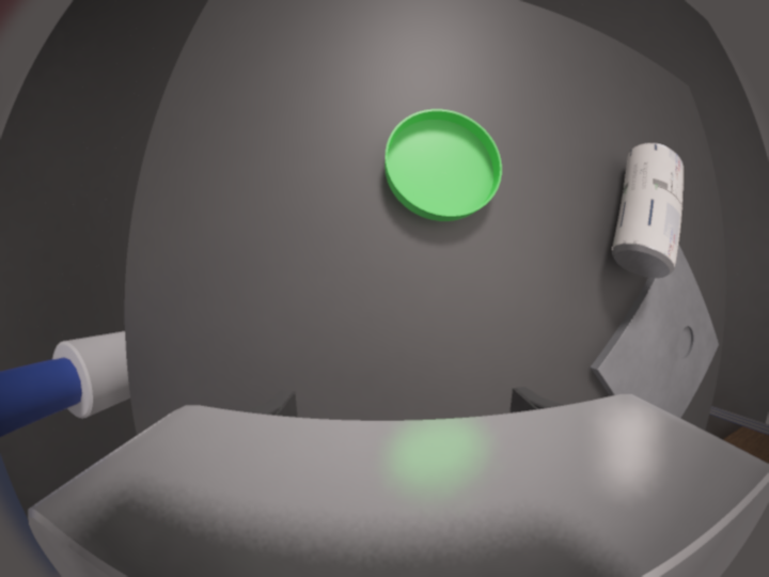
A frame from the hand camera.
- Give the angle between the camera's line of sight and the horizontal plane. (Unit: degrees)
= 88
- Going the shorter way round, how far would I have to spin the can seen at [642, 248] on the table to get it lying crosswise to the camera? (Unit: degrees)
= 66
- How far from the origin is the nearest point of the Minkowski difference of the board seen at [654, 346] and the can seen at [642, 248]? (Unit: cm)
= 1.8
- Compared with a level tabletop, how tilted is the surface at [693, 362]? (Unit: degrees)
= 0
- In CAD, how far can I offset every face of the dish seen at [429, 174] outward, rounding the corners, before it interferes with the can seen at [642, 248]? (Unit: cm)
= 12.5
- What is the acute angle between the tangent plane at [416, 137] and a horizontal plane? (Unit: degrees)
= 0
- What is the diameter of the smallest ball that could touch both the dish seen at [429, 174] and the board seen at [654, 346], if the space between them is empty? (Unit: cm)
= 18.4
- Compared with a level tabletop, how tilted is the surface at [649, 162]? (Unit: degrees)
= 56
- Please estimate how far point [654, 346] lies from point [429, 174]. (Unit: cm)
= 29.2
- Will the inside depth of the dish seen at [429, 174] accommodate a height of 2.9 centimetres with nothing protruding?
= No.
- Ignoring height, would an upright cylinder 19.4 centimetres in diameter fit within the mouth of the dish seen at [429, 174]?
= No.
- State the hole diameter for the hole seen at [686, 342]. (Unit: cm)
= 3.9
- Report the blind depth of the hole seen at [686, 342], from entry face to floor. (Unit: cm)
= 0.5
